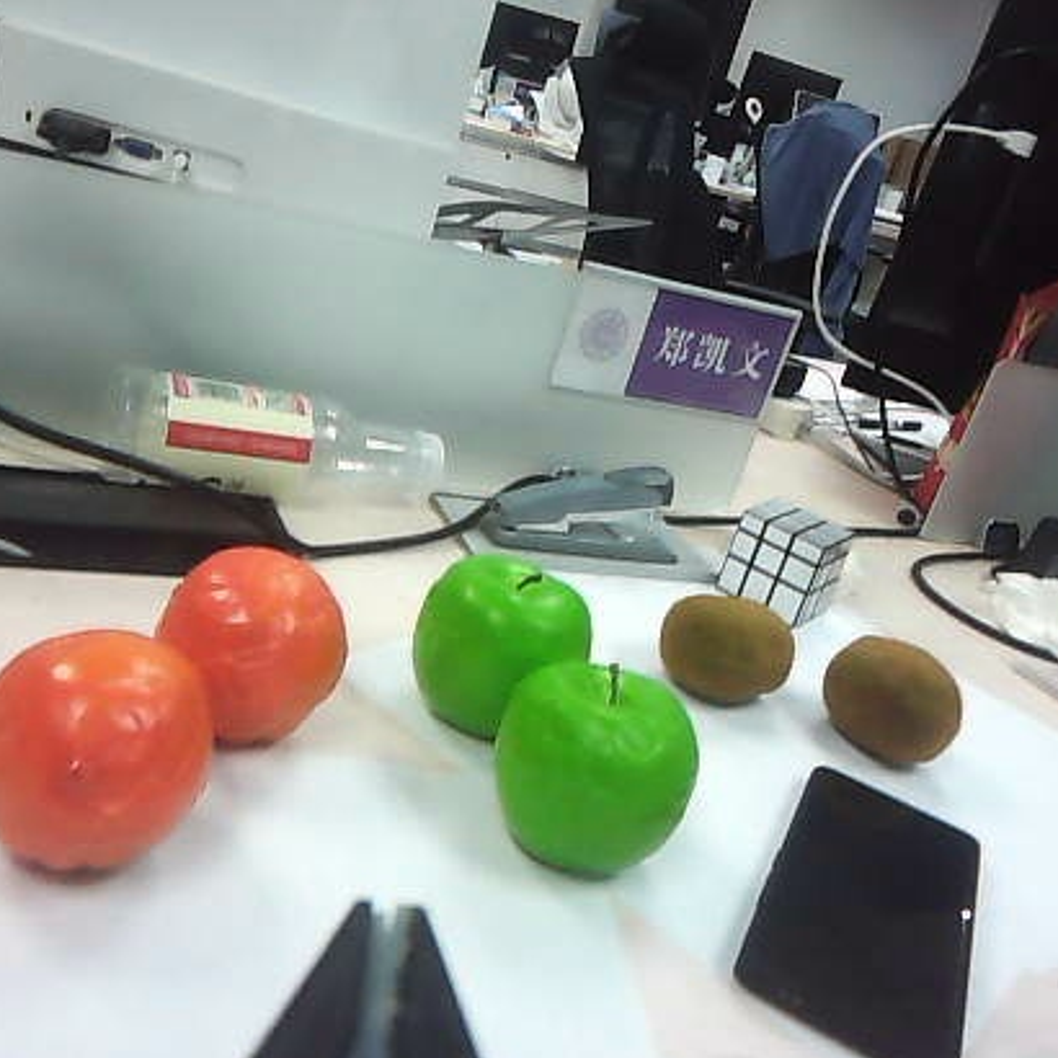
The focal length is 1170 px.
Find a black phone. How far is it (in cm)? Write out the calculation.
Pixel: (860, 930)
Edges: (767, 879), (969, 963)
Size in the image = sqrt((969 - 767)^2 + (963 - 879)^2) = 219 px
Actual size: about 8.1 cm
Distance from the camera = focal length * actual size / size in the image = 1170 * 8.1 / 219 = 43.3 cm
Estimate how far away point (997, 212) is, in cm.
107.3
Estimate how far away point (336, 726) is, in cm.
50.2
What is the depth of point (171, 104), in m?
0.774
